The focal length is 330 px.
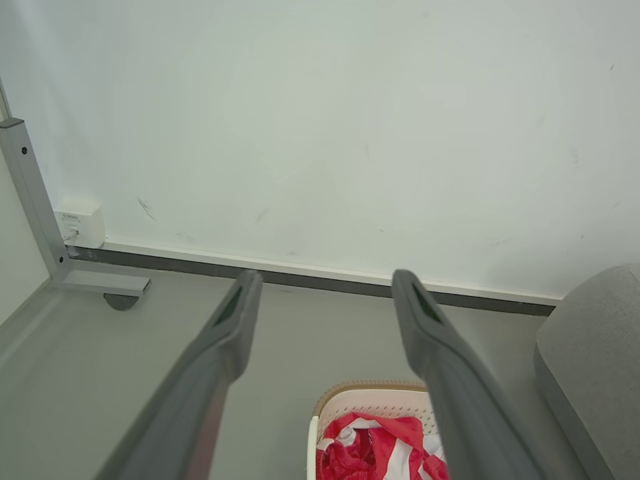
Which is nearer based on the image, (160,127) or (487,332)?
(160,127)

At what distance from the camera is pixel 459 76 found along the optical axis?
1.933 ft

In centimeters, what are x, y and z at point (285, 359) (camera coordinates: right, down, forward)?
(-7.1, 24.3, 65.2)

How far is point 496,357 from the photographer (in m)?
0.74

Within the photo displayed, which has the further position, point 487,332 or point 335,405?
point 487,332

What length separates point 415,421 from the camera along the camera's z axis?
477mm

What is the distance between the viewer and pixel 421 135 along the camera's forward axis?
2.115 feet

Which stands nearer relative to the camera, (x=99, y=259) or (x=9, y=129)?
(x=9, y=129)

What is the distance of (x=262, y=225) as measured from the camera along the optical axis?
0.76 metres

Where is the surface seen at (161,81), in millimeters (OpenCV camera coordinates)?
(-289, -291, 599)

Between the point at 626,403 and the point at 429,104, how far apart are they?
1.878 feet

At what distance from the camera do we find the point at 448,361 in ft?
0.23

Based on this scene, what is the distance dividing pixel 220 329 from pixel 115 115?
28.07 inches

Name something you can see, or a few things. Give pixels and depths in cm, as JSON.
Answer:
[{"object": "basket", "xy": [359, 401], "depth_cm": 47.5}]

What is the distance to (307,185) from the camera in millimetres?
702

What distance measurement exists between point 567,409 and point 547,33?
653 mm

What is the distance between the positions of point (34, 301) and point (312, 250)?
601mm

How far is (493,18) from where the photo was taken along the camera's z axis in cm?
54.1
